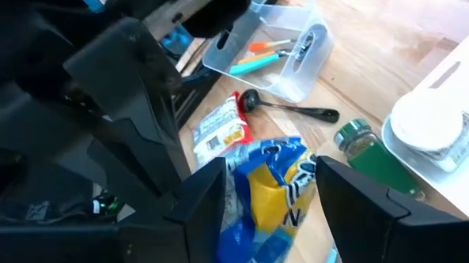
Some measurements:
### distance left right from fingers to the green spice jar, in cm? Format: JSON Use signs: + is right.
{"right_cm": 11.3}

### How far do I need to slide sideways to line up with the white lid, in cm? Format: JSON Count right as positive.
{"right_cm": 11.6}

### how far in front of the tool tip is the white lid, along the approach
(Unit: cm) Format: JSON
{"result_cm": 8.2}

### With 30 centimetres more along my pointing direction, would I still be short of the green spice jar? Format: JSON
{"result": false}

